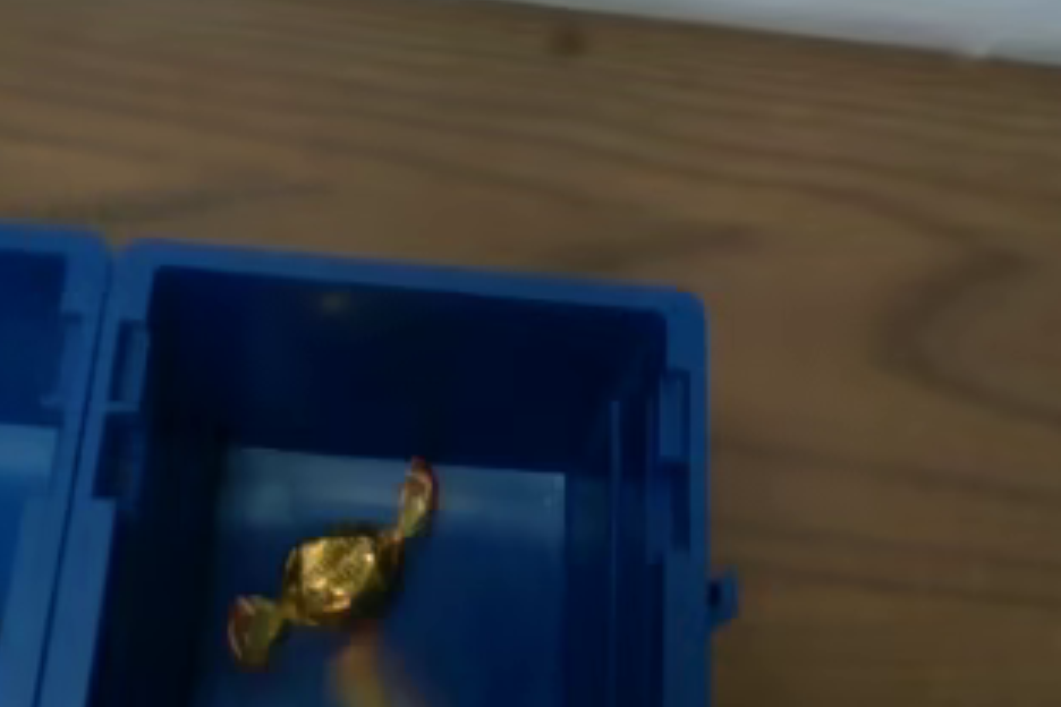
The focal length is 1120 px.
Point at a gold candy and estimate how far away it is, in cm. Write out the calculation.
Position in the image: (341, 569)
Edge pixels: (234, 655), (434, 507)
Span in pixels = sqrt((434 - 234)**2 + (655 - 507)**2) = 249 px
Real span ~ 5.5 cm
Depth = focal length * real span / span in pixels = 1120 * 5.5 / 249 = 24.7 cm
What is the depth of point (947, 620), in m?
0.263
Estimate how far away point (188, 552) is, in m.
0.226
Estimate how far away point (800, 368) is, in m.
0.280
